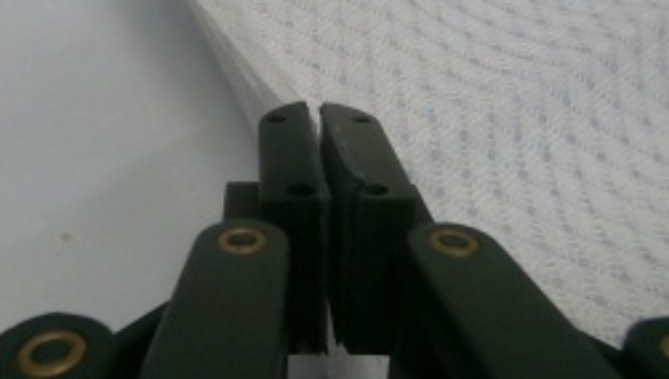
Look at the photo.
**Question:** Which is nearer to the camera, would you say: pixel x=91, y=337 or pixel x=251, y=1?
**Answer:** Should be pixel x=91, y=337.

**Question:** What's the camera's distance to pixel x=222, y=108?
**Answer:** Approximately 5.7 inches.

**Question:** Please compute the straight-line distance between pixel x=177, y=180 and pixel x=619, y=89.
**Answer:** Straight line: 4.4 inches.

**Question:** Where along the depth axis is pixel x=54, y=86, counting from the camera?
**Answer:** About 5.7 inches from the camera.

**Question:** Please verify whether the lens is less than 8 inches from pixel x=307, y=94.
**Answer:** yes

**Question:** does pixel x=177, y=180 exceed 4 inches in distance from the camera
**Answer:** yes

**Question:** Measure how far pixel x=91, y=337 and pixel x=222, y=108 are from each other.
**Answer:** Around 3.7 inches, point to point.

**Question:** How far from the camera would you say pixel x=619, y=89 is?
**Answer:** Roughly 5.9 inches.

